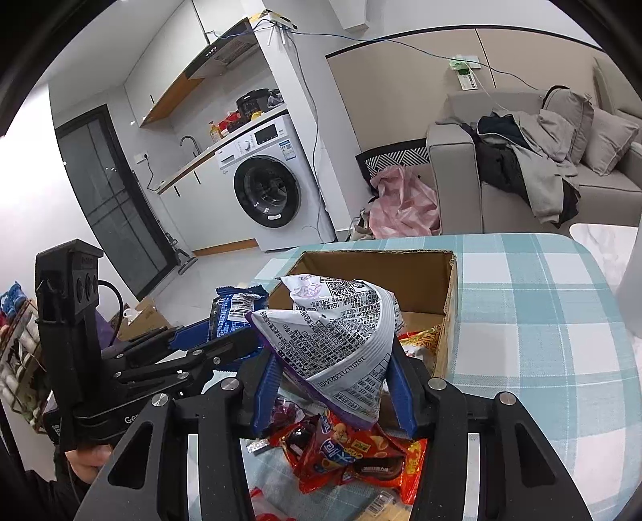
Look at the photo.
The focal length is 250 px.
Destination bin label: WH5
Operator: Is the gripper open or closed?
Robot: The gripper is partly open, with its jaws spread apart on either side of a packet.
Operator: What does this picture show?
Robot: A gripper with black and blue jaws is at a checkered table with snack packets and a cardboard box, in a home with a washing machine and a sofa behind.
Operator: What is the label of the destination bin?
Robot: The destination bin label is WH5.
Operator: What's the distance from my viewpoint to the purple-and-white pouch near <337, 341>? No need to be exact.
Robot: From where the picture was taken, the purple-and-white pouch near <337, 341> is about 10 cm away.
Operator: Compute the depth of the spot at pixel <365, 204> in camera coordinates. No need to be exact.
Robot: The depth of the spot at pixel <365, 204> is 192 cm.
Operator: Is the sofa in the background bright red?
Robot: No, it's grey.
